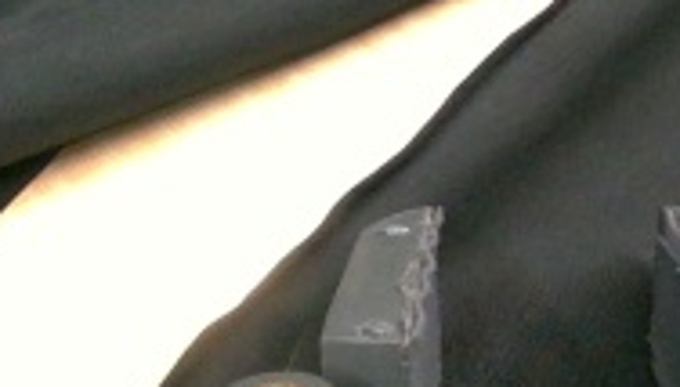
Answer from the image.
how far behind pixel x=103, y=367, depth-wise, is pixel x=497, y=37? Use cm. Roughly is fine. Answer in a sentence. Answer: Compared with pixel x=103, y=367, pixel x=497, y=37 is farther from the lens by 3 centimetres.
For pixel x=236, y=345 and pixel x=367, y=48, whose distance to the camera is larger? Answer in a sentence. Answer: In this photo, of pixel x=236, y=345 and pixel x=367, y=48, the more distant one is pixel x=367, y=48.
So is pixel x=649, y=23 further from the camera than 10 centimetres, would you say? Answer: yes
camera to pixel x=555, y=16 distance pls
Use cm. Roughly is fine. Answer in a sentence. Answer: Looking through the camera, pixel x=555, y=16 is about 16 centimetres away.
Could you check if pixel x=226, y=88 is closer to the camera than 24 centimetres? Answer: yes
